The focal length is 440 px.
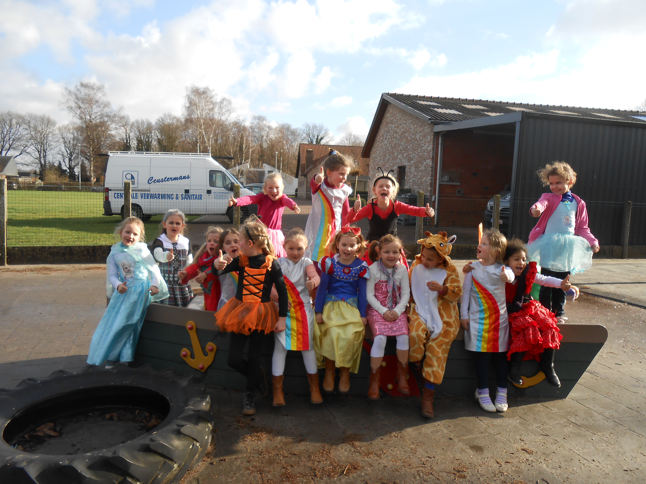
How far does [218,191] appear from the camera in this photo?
15.1 metres

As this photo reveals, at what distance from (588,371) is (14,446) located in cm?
423

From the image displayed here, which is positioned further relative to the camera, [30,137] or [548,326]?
[30,137]

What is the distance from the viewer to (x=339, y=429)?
271 cm

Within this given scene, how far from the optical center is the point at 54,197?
14.7 metres

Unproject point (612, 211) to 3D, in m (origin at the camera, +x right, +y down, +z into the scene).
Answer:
(7.97, -0.85, 11.97)

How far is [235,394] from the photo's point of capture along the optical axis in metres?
3.13

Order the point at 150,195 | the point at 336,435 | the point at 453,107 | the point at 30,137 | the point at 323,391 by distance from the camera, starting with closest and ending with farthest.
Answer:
1. the point at 336,435
2. the point at 323,391
3. the point at 150,195
4. the point at 453,107
5. the point at 30,137

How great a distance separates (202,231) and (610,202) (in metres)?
11.4

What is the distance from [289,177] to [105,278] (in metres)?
49.6

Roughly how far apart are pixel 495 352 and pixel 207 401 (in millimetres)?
1986

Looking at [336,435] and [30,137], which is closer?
[336,435]

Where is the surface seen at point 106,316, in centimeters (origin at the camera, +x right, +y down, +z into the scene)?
(-166, 57, 334)

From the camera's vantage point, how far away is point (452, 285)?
3082 mm

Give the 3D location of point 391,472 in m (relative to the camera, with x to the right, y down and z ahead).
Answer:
(0.36, 1.22, 2.29)

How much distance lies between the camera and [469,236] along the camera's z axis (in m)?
13.4

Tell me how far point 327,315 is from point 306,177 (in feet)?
139

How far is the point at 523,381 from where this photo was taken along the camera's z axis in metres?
3.17

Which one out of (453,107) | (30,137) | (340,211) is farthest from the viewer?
(30,137)

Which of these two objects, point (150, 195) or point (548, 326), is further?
point (150, 195)

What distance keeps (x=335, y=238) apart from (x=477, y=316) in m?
1.16

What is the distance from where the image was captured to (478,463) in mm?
2389

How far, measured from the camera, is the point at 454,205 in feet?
51.7
